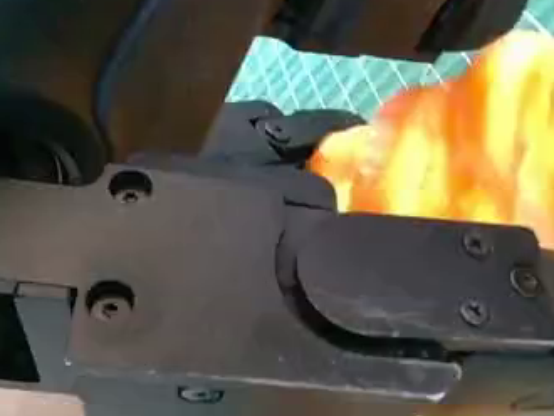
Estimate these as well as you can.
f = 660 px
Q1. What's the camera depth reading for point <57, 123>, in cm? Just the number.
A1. 6.6

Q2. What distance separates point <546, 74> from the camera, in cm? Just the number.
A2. 11.5

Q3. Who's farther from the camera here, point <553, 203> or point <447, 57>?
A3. point <447, 57>

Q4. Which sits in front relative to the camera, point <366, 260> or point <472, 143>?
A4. point <366, 260>

